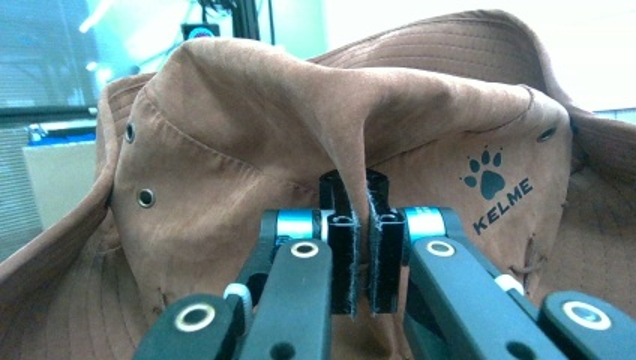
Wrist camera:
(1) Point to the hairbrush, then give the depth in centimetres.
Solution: The camera can't see the hairbrush from here.
(2) How far is the hat near [225, 173] from where the picture was taken?
Solution: around 14.7 cm
